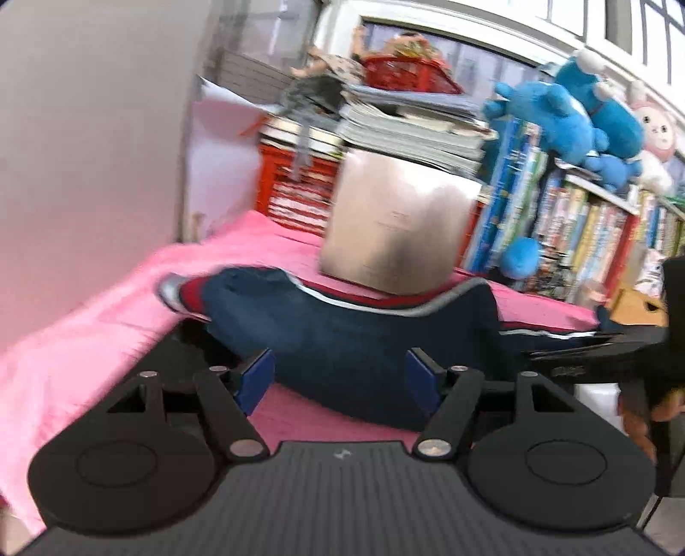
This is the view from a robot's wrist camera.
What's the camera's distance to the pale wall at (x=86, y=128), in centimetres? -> About 17.4 centimetres
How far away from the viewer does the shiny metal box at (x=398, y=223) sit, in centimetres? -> About 35.4 centimetres
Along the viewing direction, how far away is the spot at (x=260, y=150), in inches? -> About 18.9 inches
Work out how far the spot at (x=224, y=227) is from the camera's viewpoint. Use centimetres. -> About 43.9 centimetres
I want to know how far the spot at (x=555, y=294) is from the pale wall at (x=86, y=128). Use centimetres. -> About 70.6 centimetres
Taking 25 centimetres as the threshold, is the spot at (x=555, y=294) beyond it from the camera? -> Yep
